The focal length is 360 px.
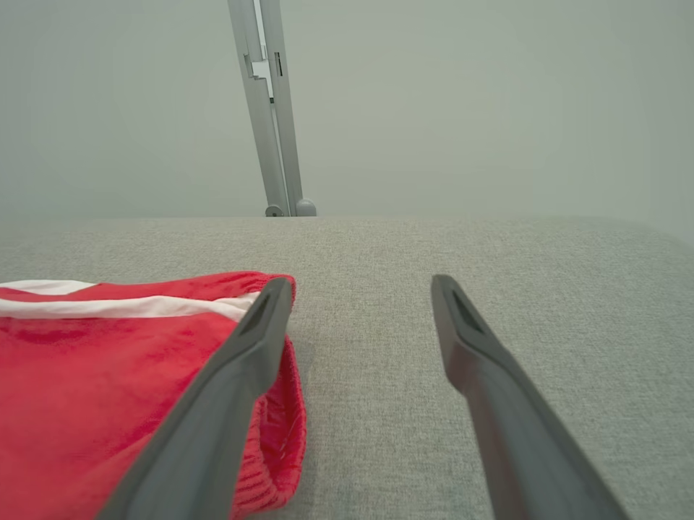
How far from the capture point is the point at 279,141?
0.656 m

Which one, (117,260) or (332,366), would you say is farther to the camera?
(117,260)

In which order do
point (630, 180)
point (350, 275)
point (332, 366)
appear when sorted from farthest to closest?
point (630, 180)
point (350, 275)
point (332, 366)

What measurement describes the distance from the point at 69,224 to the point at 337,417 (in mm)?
414

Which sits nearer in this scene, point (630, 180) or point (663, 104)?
point (663, 104)

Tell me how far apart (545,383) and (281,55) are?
59.2 cm

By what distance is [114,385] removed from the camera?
179mm

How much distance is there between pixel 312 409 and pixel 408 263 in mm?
154

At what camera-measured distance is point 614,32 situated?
518 millimetres

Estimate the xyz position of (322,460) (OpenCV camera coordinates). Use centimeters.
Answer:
(-1.2, 9.8, 17.3)

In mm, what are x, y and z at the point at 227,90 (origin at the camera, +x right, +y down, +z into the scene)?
(-203, -289, 602)

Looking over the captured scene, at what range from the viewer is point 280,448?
6.19 inches

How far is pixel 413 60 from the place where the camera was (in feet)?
1.849

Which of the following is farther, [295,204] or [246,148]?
[295,204]

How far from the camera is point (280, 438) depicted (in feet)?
0.526

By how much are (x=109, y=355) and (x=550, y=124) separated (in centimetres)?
69.0

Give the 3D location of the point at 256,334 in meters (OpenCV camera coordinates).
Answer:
(-0.022, 0.018, 0.085)

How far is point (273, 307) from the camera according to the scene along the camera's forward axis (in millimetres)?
95

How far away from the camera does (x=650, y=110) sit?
1.877ft

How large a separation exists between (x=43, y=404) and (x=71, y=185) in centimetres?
72.1

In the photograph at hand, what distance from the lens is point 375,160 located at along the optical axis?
0.663 m

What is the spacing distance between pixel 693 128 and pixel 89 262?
2.944ft

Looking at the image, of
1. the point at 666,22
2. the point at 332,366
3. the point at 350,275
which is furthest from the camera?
the point at 666,22
